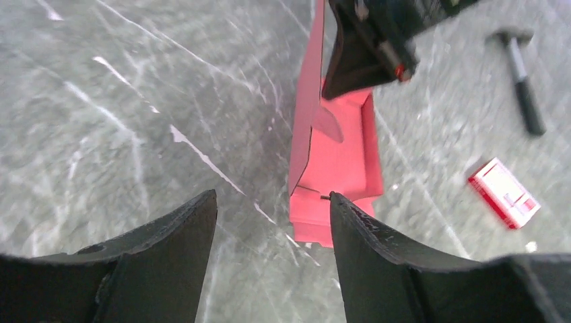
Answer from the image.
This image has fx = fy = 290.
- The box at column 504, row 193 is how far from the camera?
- approximately 308 millimeters
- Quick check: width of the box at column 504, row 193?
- approximately 42 millimeters
